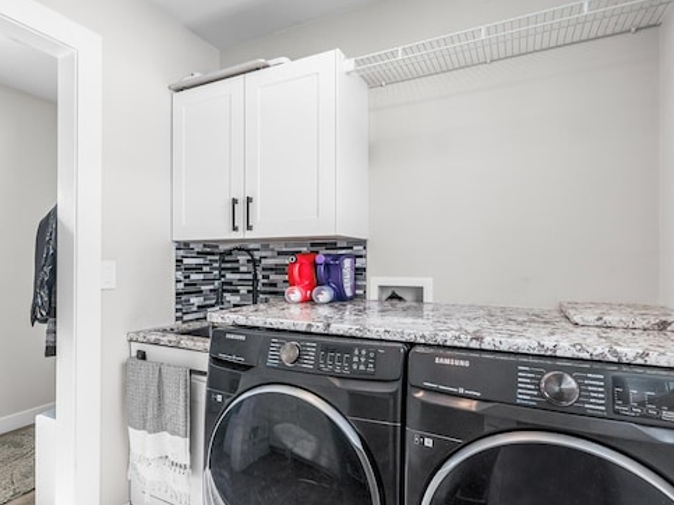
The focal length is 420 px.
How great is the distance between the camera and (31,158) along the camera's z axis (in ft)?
10.1

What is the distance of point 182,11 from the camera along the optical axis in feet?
7.08

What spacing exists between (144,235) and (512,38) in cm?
183

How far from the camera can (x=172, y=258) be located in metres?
2.21

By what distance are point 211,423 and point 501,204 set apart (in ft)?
4.82

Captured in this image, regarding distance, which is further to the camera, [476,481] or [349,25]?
[349,25]

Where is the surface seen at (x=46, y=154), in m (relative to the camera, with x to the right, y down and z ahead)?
(-2.29, -0.78, 3.19)

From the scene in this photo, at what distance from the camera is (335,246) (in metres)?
2.23

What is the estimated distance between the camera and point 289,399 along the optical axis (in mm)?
1239

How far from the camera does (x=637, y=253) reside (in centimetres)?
170

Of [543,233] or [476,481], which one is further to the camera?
[543,233]

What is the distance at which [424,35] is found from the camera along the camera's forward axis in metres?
2.06

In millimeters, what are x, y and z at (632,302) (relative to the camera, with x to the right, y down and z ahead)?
(1105, 191, 1697)

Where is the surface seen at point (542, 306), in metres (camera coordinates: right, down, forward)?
(0.83, 0.22, 1.81)

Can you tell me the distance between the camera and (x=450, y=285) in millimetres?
1974

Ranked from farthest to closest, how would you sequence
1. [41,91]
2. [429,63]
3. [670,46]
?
[41,91] > [429,63] > [670,46]

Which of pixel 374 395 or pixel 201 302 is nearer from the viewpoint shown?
pixel 374 395

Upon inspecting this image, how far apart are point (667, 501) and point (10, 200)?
374 cm

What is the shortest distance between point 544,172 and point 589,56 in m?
0.46

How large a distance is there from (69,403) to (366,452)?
1.29m

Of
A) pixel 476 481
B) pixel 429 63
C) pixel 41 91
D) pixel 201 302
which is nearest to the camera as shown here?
pixel 476 481

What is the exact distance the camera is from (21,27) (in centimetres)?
149

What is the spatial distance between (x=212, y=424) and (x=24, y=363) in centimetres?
250
